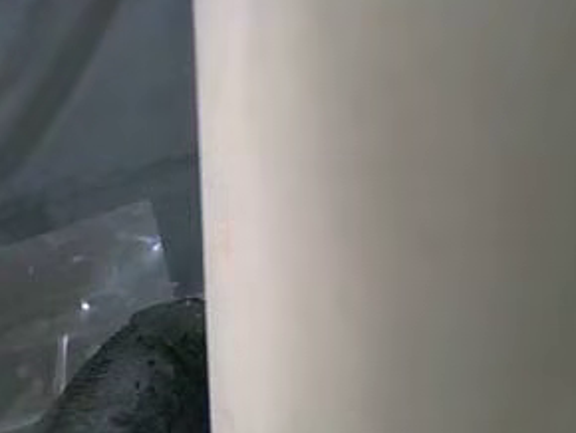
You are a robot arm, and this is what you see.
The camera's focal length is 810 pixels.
- What's the z-distance of the spot at column 412, row 304 from the camera (inches)? Roughly is fine.
- 2 in
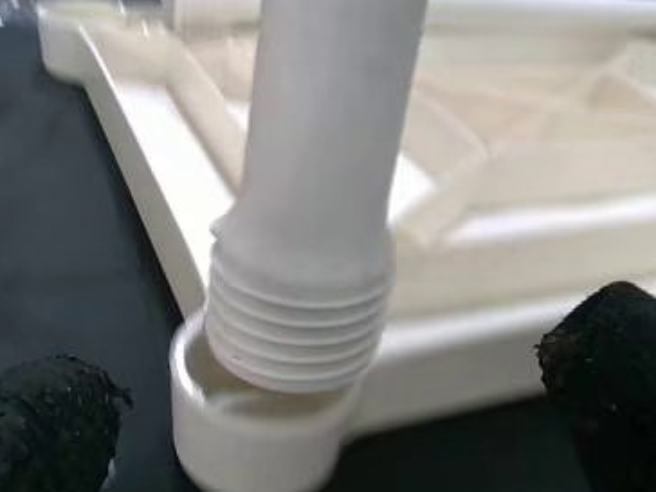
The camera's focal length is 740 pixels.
- What's the z-distance of the round socket at pixel column 246, row 433 from the camera (inches)? Roughly is fine.
- 7 in
